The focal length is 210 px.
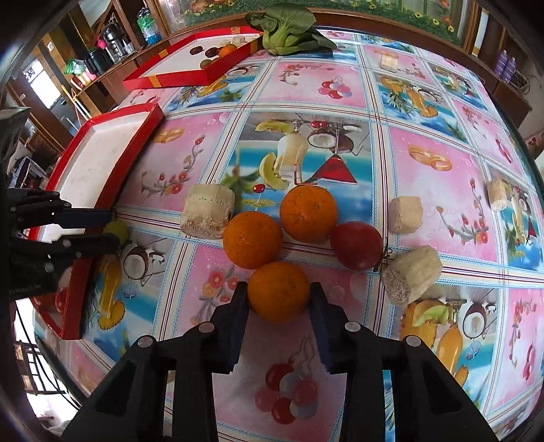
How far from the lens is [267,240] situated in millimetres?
117

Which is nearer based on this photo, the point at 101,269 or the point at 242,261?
the point at 242,261

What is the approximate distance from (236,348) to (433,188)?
0.190 metres

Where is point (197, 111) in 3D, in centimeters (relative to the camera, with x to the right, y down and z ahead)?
(-9.9, -15.3, 21.3)

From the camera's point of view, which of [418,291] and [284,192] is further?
[284,192]

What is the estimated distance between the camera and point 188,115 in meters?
0.213

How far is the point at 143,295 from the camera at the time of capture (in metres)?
0.139

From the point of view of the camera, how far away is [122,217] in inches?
6.71

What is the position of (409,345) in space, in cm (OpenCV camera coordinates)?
(5.2, 4.4, 6.2)

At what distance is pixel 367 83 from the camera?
0.674ft

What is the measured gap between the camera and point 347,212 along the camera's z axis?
0.145 meters

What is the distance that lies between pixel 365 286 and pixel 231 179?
132mm

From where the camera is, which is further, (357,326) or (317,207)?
(317,207)

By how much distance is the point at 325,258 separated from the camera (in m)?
0.135

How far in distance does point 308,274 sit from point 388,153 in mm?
130

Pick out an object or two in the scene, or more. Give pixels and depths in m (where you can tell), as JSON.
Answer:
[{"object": "green fruit", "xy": [120, 227], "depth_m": 0.147}, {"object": "leafy green vegetable", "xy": [288, 31]}, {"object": "red round fruit", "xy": [356, 243], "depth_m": 0.111}]

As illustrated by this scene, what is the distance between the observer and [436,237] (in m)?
0.129

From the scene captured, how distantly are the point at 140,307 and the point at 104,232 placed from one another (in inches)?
2.90
